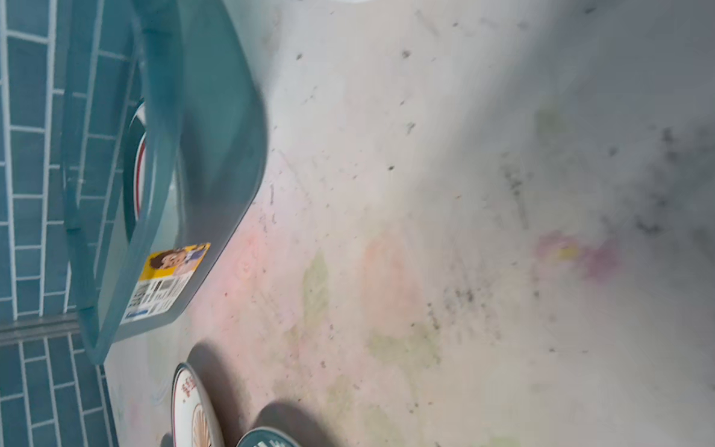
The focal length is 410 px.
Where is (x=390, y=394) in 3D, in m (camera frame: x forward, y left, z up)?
(0.211, -0.017, -0.086)

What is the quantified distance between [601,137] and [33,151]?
670mm

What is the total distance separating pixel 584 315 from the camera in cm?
14.2

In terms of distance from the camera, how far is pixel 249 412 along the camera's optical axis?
13.13 inches

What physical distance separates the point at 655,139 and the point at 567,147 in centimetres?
2.6

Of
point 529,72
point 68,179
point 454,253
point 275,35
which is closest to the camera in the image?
point 529,72

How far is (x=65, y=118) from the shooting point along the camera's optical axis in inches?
21.03

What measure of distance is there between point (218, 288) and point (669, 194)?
0.337 m

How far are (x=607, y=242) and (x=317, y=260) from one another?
0.162 metres

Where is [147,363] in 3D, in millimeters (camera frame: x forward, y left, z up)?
(567, 304, -190)

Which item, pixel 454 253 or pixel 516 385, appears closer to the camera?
pixel 516 385

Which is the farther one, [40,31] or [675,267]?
[40,31]

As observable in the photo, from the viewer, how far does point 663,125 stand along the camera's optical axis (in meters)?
0.126

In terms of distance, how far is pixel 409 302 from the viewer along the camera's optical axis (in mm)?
201

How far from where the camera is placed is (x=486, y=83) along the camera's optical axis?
0.170 metres

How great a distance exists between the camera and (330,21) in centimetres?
24.2

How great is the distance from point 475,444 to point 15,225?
0.750 meters

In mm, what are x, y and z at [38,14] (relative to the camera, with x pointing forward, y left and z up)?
(445, 341, 206)

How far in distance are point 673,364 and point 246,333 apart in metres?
0.285

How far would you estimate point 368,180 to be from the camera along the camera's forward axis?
0.221 meters

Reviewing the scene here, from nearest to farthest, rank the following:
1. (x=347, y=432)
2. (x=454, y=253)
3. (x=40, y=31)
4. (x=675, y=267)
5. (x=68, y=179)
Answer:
1. (x=675, y=267)
2. (x=454, y=253)
3. (x=347, y=432)
4. (x=40, y=31)
5. (x=68, y=179)

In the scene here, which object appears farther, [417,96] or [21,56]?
[21,56]

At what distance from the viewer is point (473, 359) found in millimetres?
174
